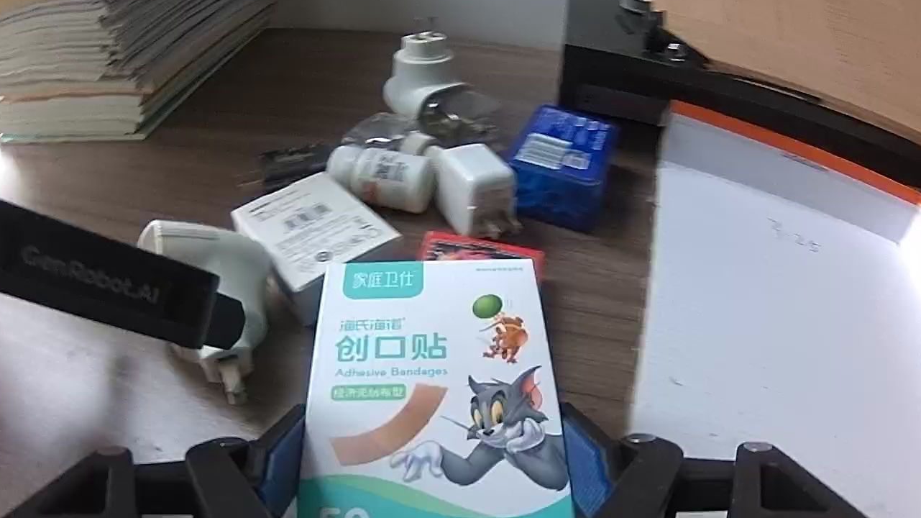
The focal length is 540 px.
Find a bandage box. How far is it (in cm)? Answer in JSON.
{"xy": [435, 394], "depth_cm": 13.1}
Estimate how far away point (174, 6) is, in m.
0.376
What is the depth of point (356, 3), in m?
0.557
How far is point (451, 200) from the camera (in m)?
0.291
